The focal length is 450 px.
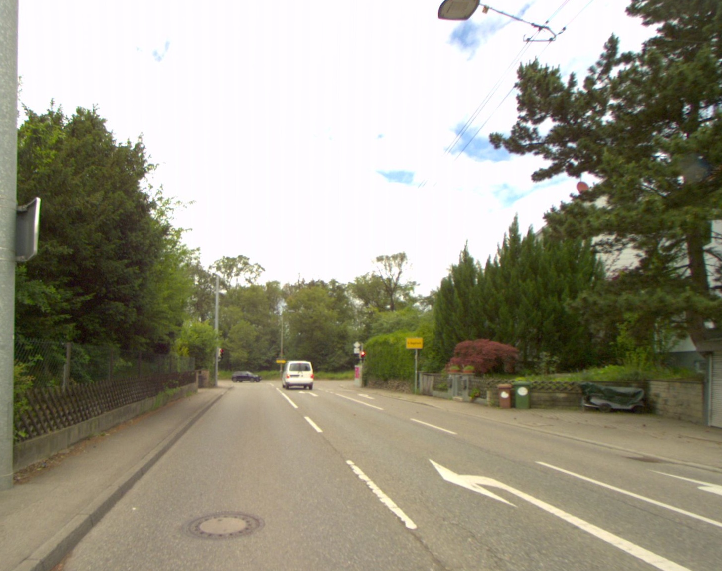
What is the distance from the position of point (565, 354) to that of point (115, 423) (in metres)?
21.4

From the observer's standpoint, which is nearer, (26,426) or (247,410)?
(26,426)

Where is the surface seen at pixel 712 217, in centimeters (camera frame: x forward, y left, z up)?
(1197, -713, 124)

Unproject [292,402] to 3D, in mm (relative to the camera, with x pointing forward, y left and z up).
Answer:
(19104, 3003, -5040)

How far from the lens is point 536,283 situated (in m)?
25.1

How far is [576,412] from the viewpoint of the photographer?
1809 cm

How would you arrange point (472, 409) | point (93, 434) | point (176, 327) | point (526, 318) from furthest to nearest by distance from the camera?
1. point (526, 318)
2. point (472, 409)
3. point (176, 327)
4. point (93, 434)

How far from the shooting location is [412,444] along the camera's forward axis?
31.4ft

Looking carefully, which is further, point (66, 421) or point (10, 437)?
point (66, 421)

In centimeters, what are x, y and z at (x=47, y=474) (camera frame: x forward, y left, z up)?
(510, 425, -250)

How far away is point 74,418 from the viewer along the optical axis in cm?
645

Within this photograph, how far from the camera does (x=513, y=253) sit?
26.0m

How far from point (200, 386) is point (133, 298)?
1545 cm

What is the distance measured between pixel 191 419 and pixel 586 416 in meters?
13.4

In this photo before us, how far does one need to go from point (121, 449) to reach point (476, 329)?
2026 centimetres

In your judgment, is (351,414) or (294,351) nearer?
(351,414)

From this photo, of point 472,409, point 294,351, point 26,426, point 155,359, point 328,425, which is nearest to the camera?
point 26,426

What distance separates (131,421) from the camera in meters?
9.79

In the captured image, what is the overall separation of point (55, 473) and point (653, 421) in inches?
671

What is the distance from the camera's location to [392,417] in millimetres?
14879

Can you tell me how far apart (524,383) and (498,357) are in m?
3.36

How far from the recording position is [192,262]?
13.8 meters

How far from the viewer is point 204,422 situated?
39.9 feet
